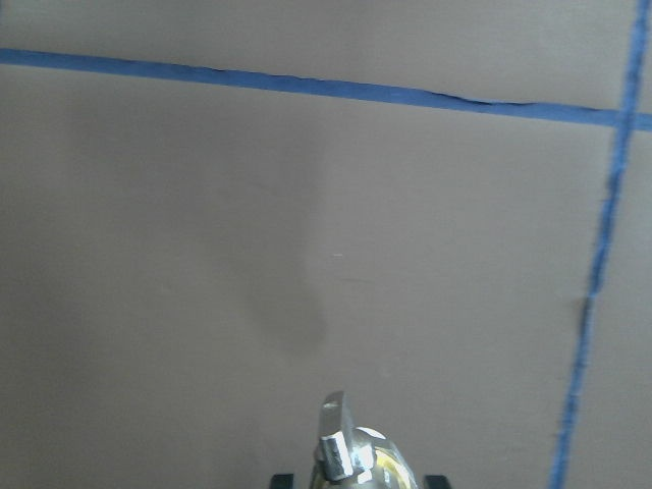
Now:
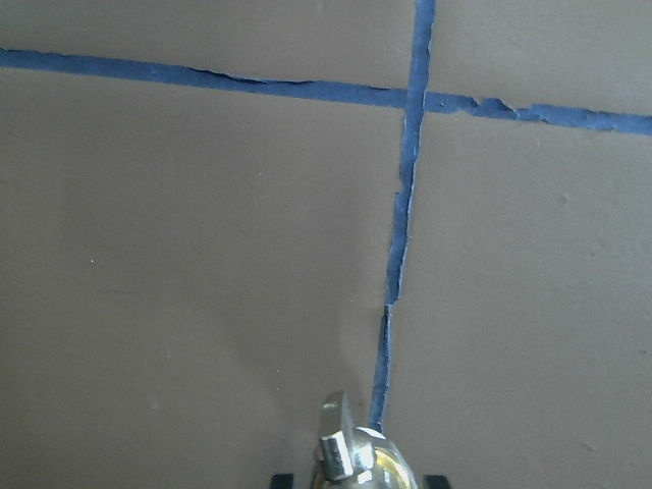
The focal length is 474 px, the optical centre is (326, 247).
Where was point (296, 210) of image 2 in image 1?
[514, 213]
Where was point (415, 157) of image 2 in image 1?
[620, 169]
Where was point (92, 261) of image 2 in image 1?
[340, 251]
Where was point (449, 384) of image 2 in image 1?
[638, 362]
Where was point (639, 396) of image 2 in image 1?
out of view
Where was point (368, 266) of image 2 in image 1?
[574, 262]
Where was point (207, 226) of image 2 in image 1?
[436, 225]
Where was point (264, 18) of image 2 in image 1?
[492, 48]
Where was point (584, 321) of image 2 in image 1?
out of view
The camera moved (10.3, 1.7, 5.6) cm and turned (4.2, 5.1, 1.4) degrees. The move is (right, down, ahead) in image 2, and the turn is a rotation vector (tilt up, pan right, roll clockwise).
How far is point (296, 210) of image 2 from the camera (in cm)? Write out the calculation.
Same point in image 1: (514, 213)
Lens distortion: small
Without the rotation = (514, 213) rotated by (-4.2, -5.1, -1.4) degrees = (466, 244)
Shift in x = 466 - 296 = 170 px
Pixels from centre = 466 - 326 = 140 px
Depth = (focal length × move right - pixels from centre × move ahead) / shift = (474 × 10.3 - 140 × 5.6) / 170 = (4882.2 - 784) / 170 = 4098.2 / 170 = 24.1 cm
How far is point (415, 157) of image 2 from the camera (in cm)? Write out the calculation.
Same point in image 1: (620, 169)
Lens distortion: small
Without the rotation = (620, 169) rotated by (-4.2, -5.1, -1.4) degrees = (561, 201)
Shift in x = 561 - 415 = 146 px
Pixels from centre = 561 - 326 = 235 px
Depth = (focal length × move right - pixels from centre × move ahead) / shift = (474 × 10.3 - 235 × 5.6) / 146 = (4882.2 - 1316) / 146 = 3566.2 / 146 = 24.4 cm
